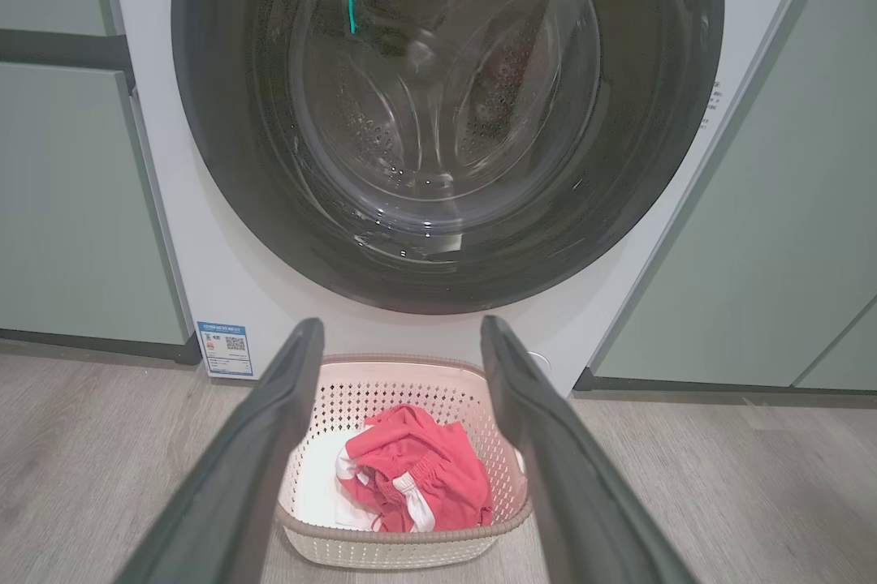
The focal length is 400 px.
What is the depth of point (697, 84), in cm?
35.4
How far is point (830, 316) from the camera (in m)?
0.623
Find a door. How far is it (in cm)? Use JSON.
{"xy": [446, 153], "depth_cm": 46.1}
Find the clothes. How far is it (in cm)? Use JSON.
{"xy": [422, 474], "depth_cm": 43.3}
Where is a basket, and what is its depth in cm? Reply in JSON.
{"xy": [397, 547], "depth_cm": 40.6}
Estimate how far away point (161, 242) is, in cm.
49.9
